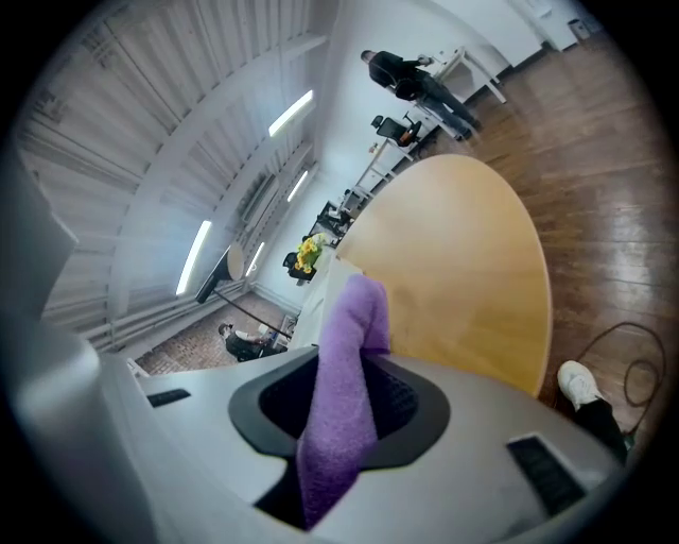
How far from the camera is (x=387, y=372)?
0.234ft

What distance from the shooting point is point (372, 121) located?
2560 millimetres

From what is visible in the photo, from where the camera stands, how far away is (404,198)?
0.347 m

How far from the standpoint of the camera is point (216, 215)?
106.80 inches

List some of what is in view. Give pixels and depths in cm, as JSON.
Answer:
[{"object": "cloth", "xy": [355, 320], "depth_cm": 10.0}]

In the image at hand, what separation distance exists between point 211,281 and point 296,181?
17.167ft

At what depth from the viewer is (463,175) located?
0.589ft

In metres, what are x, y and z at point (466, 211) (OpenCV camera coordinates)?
(0.146, -0.066, 0.153)

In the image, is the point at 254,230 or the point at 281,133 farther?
the point at 254,230

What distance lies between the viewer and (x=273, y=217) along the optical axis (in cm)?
484.3

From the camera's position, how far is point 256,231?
453.4 cm

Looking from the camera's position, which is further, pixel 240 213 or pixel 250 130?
pixel 240 213

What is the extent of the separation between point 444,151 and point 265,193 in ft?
13.123

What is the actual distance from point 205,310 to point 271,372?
184.74 inches

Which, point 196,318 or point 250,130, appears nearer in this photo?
point 250,130

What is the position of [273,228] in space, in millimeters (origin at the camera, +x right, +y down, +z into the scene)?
(-2176, -1294, 4883)

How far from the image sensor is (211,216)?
2666 mm

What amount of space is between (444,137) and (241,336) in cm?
481.7
